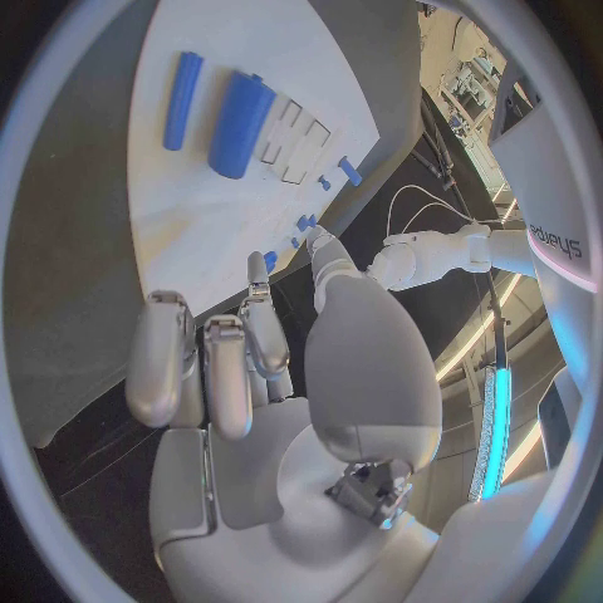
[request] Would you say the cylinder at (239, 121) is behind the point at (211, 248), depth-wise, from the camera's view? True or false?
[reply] False.
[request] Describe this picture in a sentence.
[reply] A grey robotic hand reaches toward a white tabletop with several blue parts and a pale slotted piece on it, with parts of a white robot visible on the right.
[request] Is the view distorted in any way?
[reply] Yes, it has a curved, wide-angle fisheye look with dark corners.
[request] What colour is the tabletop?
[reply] The tabletop is white.
